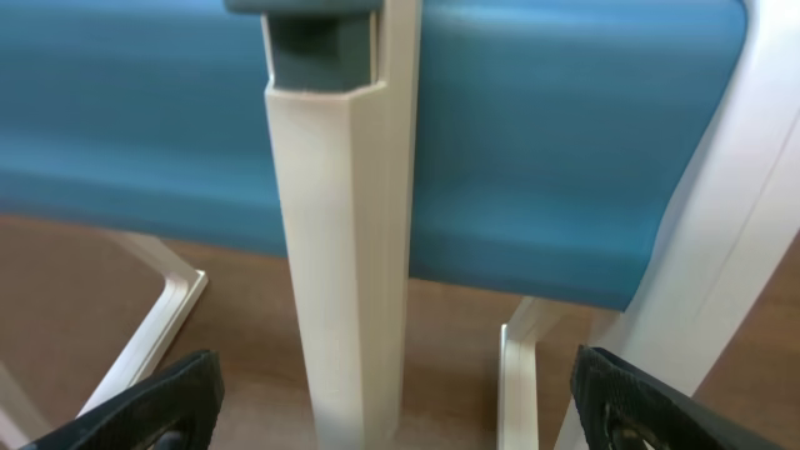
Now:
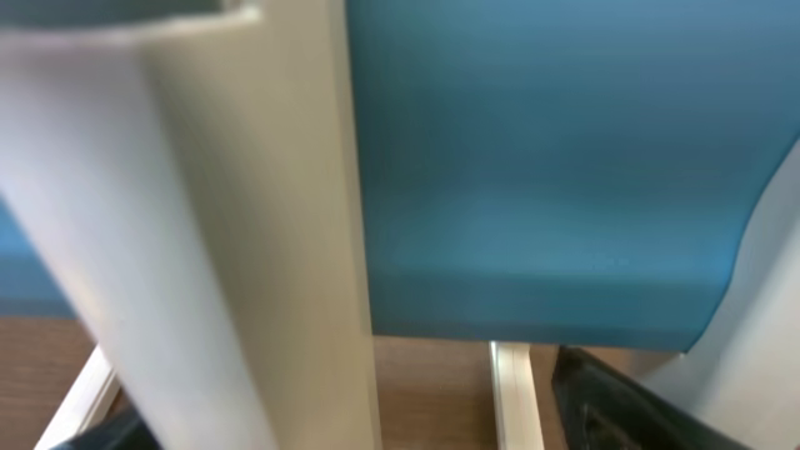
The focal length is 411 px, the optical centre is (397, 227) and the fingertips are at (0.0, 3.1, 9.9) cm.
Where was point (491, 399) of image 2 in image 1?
[496, 382]
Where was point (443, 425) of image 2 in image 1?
[451, 401]
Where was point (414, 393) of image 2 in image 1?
[429, 370]
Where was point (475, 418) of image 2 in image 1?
[480, 399]
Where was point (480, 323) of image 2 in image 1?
[483, 274]
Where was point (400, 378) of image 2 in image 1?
[418, 356]
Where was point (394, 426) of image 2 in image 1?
[409, 397]
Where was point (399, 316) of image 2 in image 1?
[429, 264]
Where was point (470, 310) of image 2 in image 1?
[477, 263]
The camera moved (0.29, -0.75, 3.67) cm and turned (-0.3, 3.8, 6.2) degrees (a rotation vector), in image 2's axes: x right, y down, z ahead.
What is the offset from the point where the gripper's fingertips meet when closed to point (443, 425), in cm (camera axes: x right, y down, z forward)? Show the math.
Same point in image 1: (451, 401)
Lens distortion: small
Without the rotation = (451, 401) rotated by (0.3, -3.8, -6.2) degrees = (442, 392)
Parallax in y = 392 - 425 = -33 px
Pixels from centre = 392 - 227 = 165 px
Depth = (focal length * move down - pixels from centre * move ahead) / parallax = (411 * (-0.75) - 165 * 3.67) / (-33) = (-308.25 - 605.55) / (-33) = -913.8 / (-33) = 27.7 cm
Right of the camera ~ 3.1 cm
Down from the camera ~ 13.5 cm
From the fingertips = (right, down, depth) - fingertips = (3.1, 13.5, 27.7) - (0.0, 3.1, 9.9) = (3.1, 10.4, 17.8) cm
If I closed now, would that point be between the fingertips? no
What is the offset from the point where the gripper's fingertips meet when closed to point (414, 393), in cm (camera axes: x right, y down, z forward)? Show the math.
Same point in image 1: (429, 370)
Lens distortion: small
Without the rotation = (429, 370) rotated by (0.3, -3.8, -6.2) degrees = (417, 364)
Parallax in y = 364 - 393 = -29 px
Pixels from centre = 364 - 227 = 137 px
Depth = (focal length * move down - pixels from centre * move ahead) / parallax = (411 * (-0.75) - 137 * 3.67) / (-29) = (-308.25 - 502.79) / (-29) = -811.04 / (-29) = 28.0 cm
Right of the camera = (x - centre x) * depth / focal length = (414 - 397) * 28.0 / 411 = 1.2 cm
Down from the camera = (y - centre y) * depth / focal length = (393 - 227) * 28.0 / 411 = 11.3 cm
From the fingertips = (right, down, depth) - fingertips = (1.2, 11.3, 28.0) - (0.0, 3.1, 9.9) = (1.2, 8.2, 18.1) cm
If I closed now, would that point be between the fingertips? no
